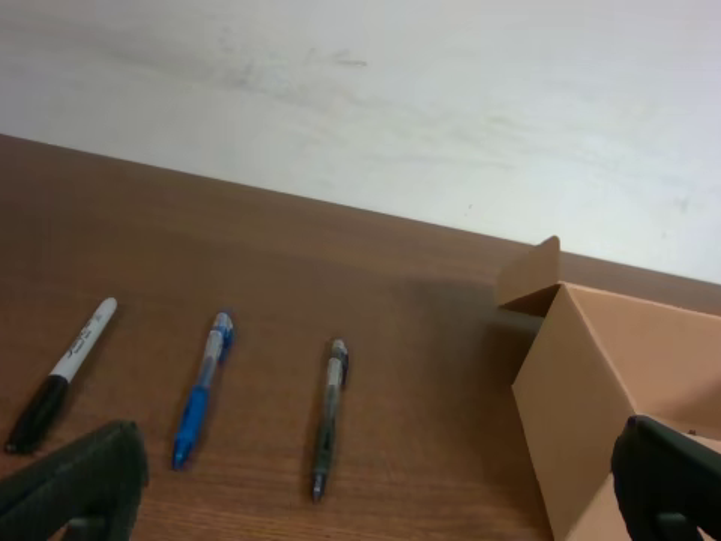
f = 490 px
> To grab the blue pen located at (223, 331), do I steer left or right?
Left.
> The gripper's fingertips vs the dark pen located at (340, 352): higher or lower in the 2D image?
Lower.
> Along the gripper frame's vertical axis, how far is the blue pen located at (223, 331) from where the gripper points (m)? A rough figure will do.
Down by 0.13m.
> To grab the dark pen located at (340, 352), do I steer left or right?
Left.
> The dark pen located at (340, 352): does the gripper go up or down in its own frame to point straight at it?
Down.
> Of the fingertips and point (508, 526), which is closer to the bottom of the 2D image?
Point (508, 526).
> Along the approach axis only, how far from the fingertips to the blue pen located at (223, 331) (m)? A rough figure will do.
0.23m.
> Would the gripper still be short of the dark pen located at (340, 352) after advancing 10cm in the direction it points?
Yes.
